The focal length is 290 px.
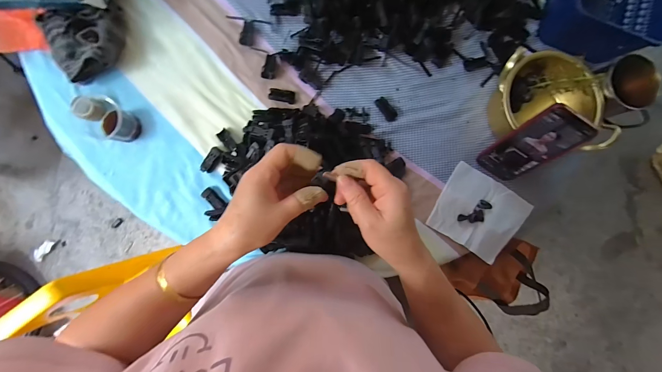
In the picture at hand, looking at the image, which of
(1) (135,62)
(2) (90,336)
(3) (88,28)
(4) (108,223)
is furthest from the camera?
(4) (108,223)

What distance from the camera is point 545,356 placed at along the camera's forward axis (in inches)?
51.10

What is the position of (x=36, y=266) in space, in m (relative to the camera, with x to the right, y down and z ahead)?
(-1.336, 0.367, 1.298)

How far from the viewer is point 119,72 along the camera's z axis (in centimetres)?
50.4

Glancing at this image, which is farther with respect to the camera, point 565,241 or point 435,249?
point 565,241

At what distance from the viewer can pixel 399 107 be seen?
538 millimetres

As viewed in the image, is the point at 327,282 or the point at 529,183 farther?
the point at 529,183

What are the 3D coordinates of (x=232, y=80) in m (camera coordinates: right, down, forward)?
(-0.178, -0.192, 0.518)

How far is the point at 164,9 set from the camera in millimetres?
514

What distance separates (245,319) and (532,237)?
1.659 metres

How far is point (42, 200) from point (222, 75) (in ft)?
4.382

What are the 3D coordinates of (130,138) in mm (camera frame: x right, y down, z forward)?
(-337, -80, 482)

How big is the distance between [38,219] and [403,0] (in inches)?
68.94

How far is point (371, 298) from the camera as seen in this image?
1.014ft

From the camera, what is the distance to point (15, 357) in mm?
199

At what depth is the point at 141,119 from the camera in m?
0.500

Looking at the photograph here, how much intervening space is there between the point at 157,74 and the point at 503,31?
641 mm

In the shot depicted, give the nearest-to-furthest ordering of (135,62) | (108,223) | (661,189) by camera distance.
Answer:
(135,62) < (108,223) < (661,189)

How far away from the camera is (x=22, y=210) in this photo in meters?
1.259

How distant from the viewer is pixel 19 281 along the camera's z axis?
1.270 meters

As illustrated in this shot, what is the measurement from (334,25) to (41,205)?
1536mm

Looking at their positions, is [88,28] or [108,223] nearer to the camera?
[88,28]

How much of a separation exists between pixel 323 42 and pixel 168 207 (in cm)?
39.4
